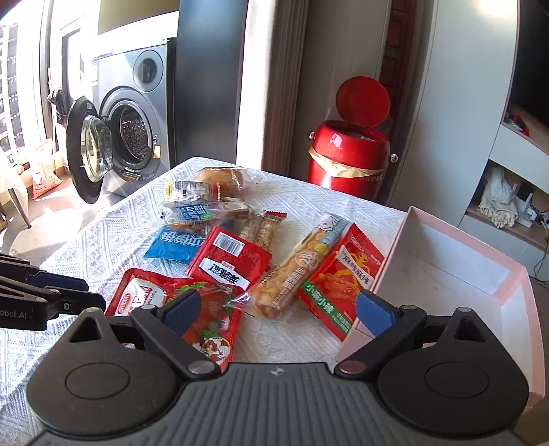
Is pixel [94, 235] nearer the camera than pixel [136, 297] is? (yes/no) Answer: No.
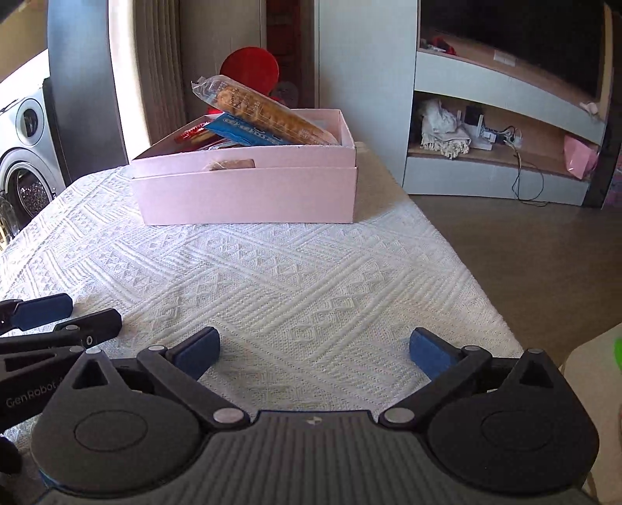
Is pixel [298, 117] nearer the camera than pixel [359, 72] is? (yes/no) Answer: Yes.
